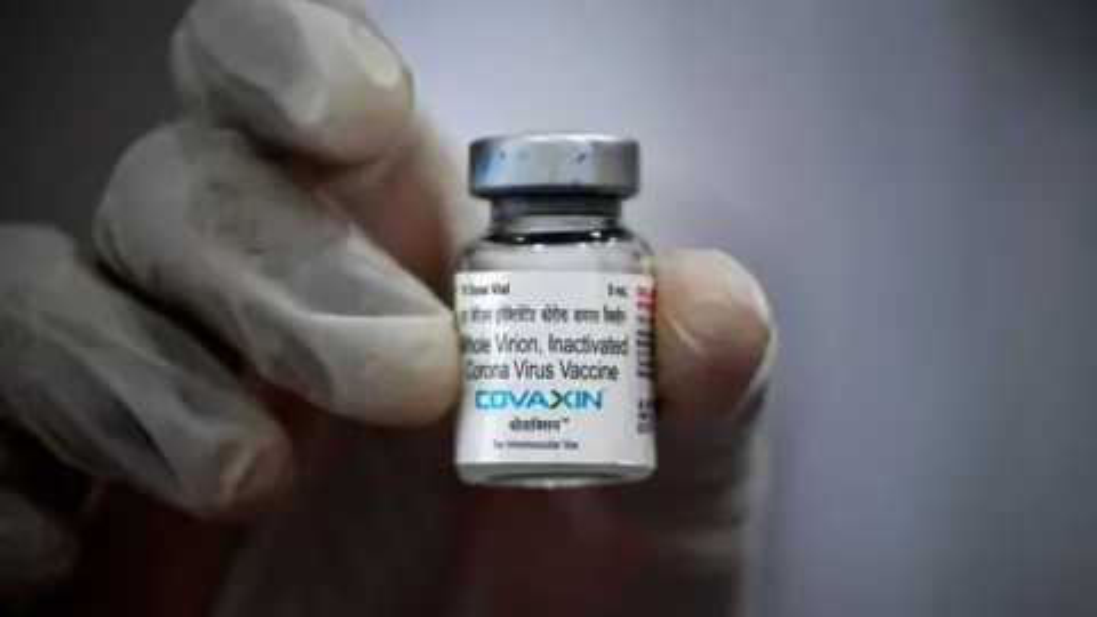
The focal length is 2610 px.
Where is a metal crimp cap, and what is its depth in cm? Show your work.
Position in the image: (554, 165)
Edges: (469, 165), (638, 163)
Apparent size = √((638 − 469)² + (165 − 163)²) = 169 px
Physical size ≈ 2.0 cm
Depth = focal length × physical size / apparent size = 2610 × 2.0 / 169 = 30.9 cm
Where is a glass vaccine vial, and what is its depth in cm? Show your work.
Position in the image: (556, 316)
Edges: (556, 133), (556, 485)
Apparent size = 485 − 133 = 352 px
Physical size ≈ 4.2 cm
Depth = focal length × physical size / apparent size = 2610 × 4.2 / 352 = 31.1 cm
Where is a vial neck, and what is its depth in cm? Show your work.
Position in the image: (556, 213)
Edges: (492, 215), (620, 211)
Apparent size = √((620 − 492)² + (215 − 211)²) = 128 px
Physical size ≈ 1.6 cm
Depth = focal length × physical size / apparent size = 2610 × 1.6 / 128 = 32.6 cm
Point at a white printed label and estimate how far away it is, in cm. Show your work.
Position in the image: (556, 369)
Edges: (458, 277), (652, 458)
Apparent size = √((652 − 458)² + (458 − 277)²) = 265 px
Physical size ≈ 3.2 cm
Depth = focal length × physical size / apparent size = 2610 × 3.2 / 265 = 31.5 cm
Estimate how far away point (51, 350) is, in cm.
32.5
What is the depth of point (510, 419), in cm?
31.0
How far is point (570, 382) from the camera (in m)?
0.310
